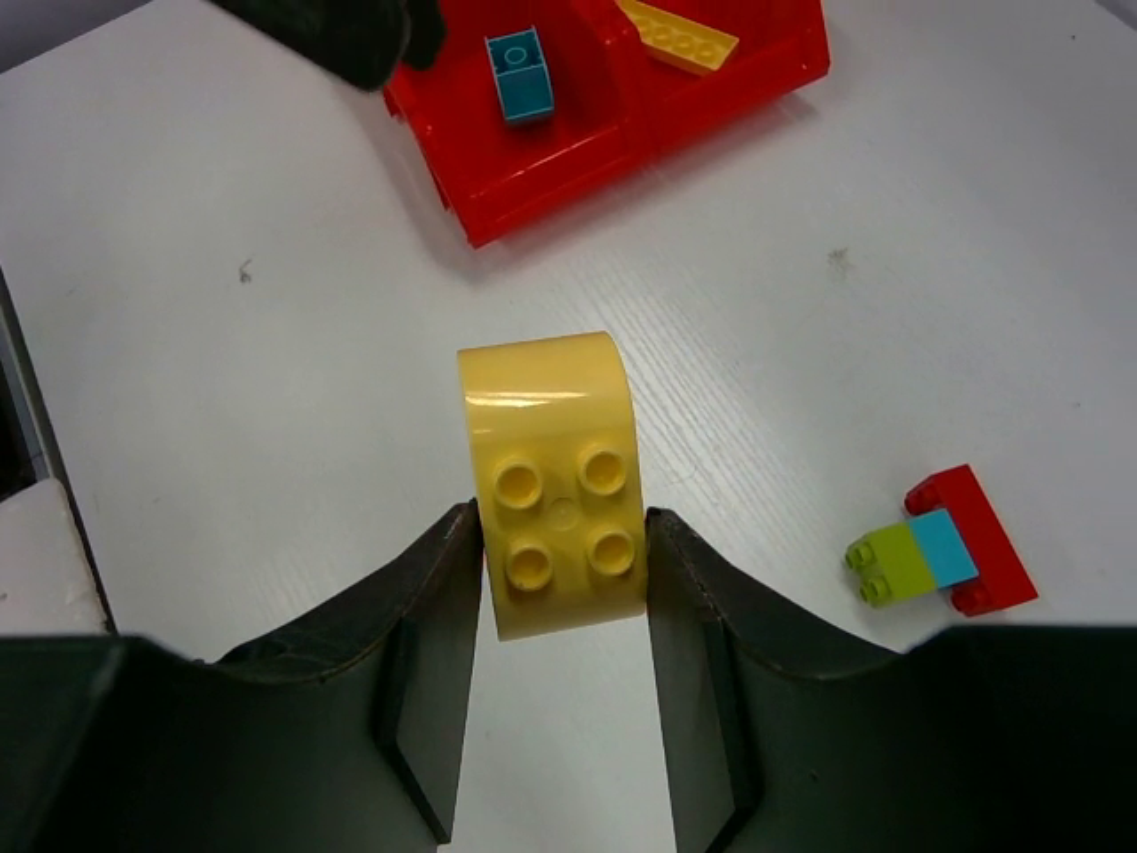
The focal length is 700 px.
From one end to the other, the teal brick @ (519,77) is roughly 0.06m.
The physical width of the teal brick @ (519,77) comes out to 0.03m.
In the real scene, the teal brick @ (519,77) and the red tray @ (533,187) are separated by 0.08m, point to point.
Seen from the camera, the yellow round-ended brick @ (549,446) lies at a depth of 0.13m.
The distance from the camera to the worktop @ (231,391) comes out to 0.40m.
